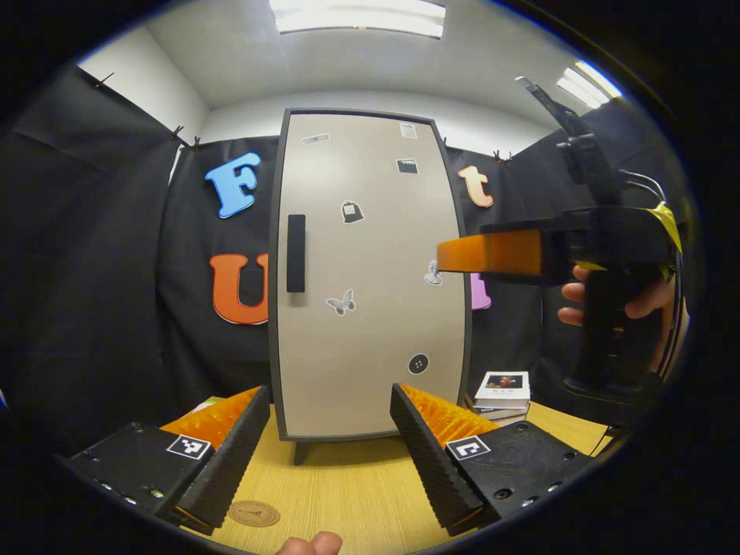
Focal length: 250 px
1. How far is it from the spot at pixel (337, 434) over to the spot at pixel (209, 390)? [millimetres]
677 mm.
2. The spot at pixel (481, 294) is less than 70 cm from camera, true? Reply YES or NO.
NO.
